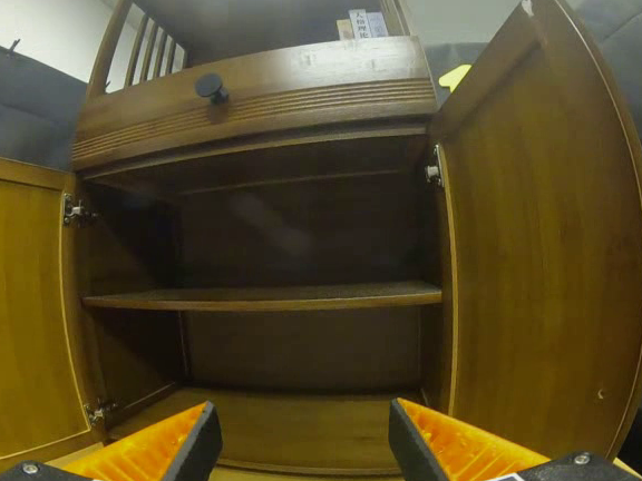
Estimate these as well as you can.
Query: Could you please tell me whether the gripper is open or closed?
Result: The gripper is open.
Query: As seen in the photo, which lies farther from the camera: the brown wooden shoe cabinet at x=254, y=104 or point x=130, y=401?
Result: Point x=130, y=401 is the more distant one.
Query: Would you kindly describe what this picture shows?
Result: The picture shows a wooden cabinet with its doors open and its shelves empty, seen from behind a gripper's two fingers.
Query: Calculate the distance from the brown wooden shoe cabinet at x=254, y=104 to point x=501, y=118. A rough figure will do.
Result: Straight line: 314 mm.
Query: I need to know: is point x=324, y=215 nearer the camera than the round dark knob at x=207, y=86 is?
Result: no
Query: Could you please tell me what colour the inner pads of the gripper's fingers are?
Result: They are orange.
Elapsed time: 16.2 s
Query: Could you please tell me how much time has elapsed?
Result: The elapsed time is 16.2 s.
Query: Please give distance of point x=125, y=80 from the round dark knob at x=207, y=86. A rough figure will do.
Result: My estimate is 417 mm.
